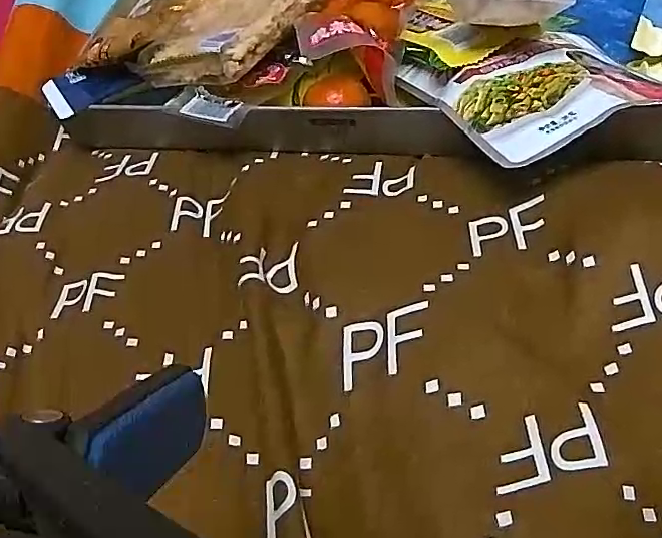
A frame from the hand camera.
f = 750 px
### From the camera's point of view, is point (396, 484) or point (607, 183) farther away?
point (607, 183)

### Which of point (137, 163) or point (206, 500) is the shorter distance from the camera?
point (206, 500)

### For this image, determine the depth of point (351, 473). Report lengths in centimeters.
23.1cm

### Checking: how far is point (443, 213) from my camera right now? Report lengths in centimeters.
30.7cm

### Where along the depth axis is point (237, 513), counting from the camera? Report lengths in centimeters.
23.2cm

